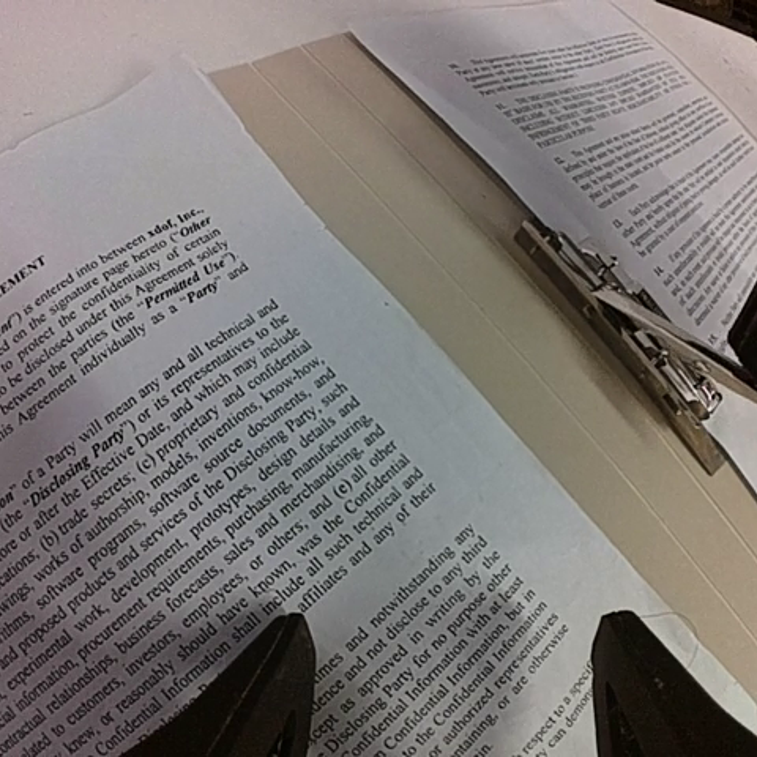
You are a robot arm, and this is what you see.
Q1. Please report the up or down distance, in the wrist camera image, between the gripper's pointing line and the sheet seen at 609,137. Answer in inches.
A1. up: 3.5

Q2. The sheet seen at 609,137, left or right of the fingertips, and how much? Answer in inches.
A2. right: 2.6

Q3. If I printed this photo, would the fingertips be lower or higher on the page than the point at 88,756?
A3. higher

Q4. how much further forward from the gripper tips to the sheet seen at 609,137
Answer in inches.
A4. 6.5

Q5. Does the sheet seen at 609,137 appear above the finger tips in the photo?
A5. yes

